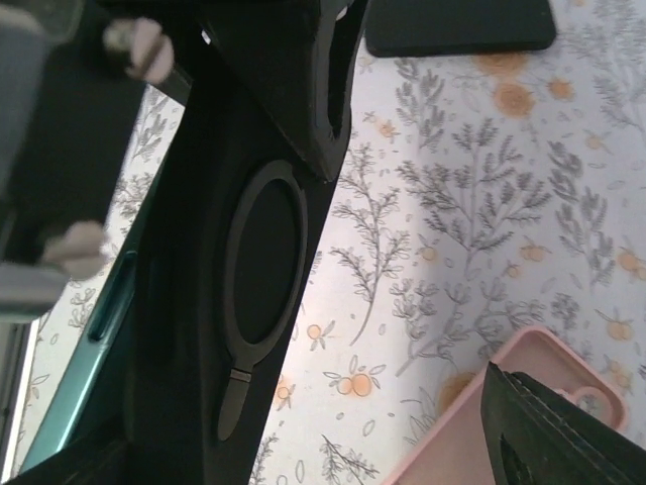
Which is closer to the camera if you compare point [183, 378] and point [446, 59]? point [183, 378]
Distance of point [538, 259] relative to point [452, 254]? In centimeters, please. 5.6
What depth would a depth sensor at the camera report for point [226, 25]? In centimeters, please. 7.6
